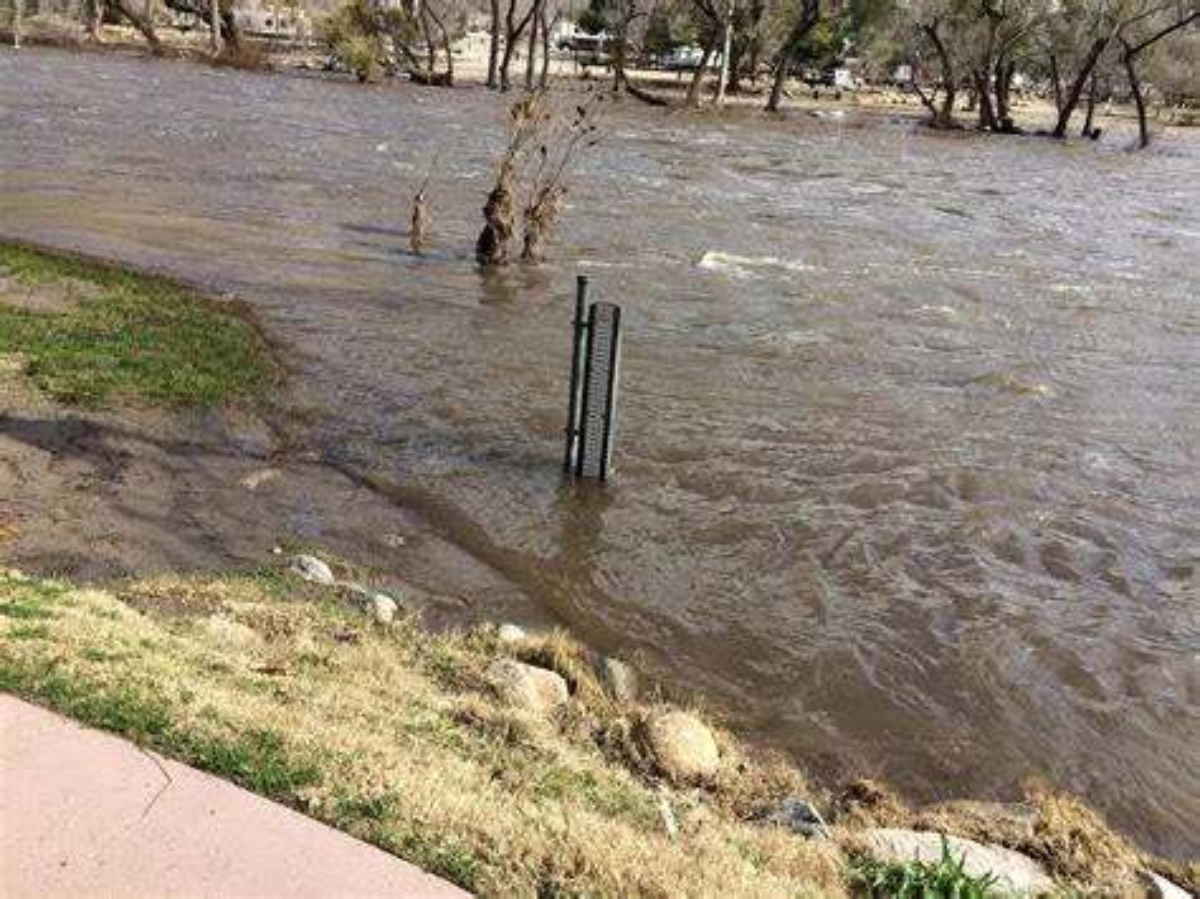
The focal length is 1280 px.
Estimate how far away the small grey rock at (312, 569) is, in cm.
677.1
